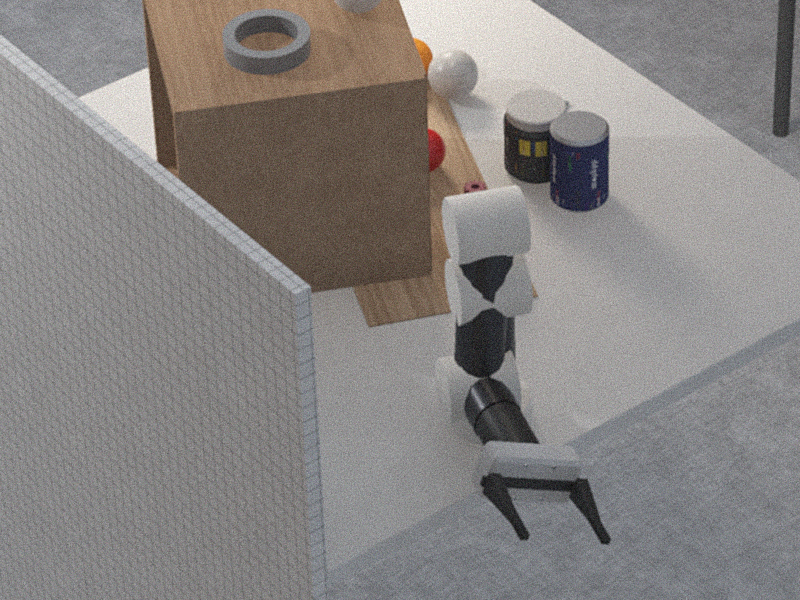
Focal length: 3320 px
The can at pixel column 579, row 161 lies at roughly 4.12 metres from the camera.
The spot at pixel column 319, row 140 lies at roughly 3.92 metres from the camera.
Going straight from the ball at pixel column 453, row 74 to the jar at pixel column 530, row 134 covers 0.20 metres.
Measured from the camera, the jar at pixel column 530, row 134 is 4.18 metres away.
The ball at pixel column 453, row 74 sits 4.33 metres from the camera.
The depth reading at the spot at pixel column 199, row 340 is 3.64 metres.
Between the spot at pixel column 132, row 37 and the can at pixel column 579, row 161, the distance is 1.97 metres.
